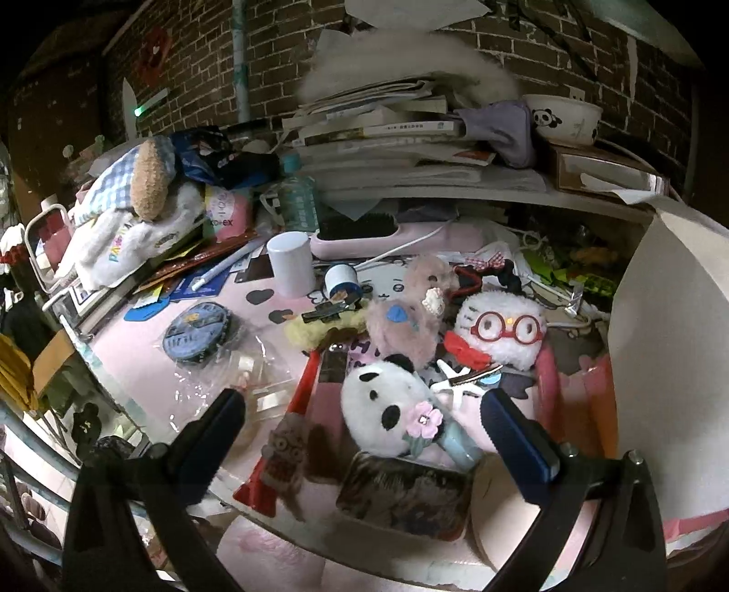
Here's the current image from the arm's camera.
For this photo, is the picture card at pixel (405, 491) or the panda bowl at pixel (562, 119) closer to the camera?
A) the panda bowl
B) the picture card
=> B
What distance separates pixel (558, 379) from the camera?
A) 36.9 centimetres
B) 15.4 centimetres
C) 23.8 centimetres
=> B
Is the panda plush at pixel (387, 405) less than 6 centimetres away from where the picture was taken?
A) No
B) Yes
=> A
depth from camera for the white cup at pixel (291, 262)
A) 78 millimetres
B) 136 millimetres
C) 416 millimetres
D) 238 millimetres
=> D
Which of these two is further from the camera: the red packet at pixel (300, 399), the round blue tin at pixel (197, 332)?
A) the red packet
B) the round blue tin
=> B
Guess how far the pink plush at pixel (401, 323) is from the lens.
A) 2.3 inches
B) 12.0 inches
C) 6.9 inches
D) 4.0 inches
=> C
